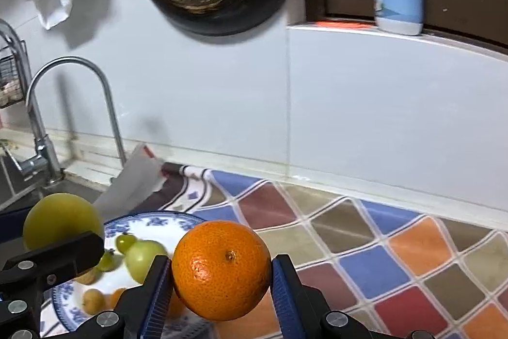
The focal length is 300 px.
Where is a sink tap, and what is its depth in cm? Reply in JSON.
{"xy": [46, 151], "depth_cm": 55.2}
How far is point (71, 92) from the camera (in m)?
0.57
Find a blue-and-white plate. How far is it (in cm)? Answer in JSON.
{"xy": [164, 228], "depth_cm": 38.6}
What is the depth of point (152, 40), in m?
0.41
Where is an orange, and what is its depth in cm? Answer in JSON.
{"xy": [221, 263], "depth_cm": 10.6}
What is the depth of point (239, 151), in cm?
43.1
